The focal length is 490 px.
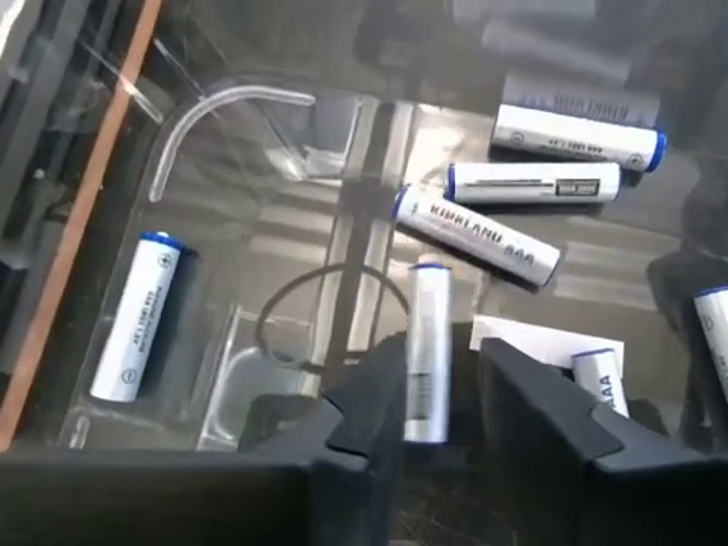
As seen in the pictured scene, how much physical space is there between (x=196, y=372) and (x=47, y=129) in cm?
8.5

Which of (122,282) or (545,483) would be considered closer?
(545,483)

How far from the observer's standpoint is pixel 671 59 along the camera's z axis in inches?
5.37

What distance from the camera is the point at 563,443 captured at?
64 millimetres

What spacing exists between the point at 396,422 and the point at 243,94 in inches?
4.39

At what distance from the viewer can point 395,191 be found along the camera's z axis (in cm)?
13.8

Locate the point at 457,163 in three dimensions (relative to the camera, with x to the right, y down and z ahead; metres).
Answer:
(0.025, -0.029, 0.129)

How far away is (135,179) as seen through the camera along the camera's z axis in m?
0.148

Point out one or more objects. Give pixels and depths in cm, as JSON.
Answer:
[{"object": "white battery", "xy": [426, 342], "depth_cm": 12.1}]

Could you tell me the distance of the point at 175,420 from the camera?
0.134 metres

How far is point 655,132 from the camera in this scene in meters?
0.120

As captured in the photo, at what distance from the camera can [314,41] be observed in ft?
0.494

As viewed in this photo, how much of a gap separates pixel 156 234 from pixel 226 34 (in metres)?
0.067

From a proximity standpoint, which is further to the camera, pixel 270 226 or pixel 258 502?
pixel 270 226

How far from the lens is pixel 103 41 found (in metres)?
0.155

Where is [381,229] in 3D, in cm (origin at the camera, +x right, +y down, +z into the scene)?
(0.5, -1.2, 13.7)

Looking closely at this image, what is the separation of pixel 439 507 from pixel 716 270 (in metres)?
0.095

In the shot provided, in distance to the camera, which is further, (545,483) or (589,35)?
(589,35)
